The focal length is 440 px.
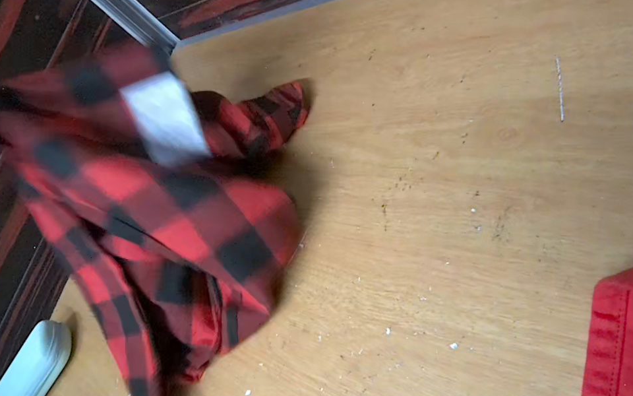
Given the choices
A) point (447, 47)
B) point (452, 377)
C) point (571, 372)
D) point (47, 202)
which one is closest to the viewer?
point (571, 372)

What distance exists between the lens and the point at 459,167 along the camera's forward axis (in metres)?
0.35

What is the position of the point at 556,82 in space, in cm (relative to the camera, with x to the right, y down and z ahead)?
(16.4, -7.5, 33.9)

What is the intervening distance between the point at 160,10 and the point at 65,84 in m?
0.44

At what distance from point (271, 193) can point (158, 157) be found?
10.0 cm

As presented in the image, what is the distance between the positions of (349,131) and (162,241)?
20.4 centimetres

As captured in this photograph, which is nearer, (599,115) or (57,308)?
(599,115)

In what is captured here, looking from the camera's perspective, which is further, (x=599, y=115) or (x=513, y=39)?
(x=513, y=39)

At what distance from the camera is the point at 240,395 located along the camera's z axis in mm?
374

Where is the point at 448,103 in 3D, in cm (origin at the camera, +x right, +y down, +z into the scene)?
(10.4, -7.2, 38.5)

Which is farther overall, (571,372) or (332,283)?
(332,283)

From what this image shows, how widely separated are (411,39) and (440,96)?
78mm

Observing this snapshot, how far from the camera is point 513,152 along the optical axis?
0.33 meters

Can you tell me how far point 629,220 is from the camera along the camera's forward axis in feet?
0.91

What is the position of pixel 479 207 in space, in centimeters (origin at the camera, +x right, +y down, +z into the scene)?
(11.1, 0.7, 33.0)

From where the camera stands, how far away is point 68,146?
0.32 m

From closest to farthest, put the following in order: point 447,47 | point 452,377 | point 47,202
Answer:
point 452,377 → point 47,202 → point 447,47

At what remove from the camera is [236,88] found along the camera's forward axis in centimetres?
59.2

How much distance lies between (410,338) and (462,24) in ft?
0.85

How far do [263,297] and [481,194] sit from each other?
184mm

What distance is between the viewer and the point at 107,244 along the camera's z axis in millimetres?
355

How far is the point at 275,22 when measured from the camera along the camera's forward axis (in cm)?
60.2

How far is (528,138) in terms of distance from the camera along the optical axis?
33.3 cm
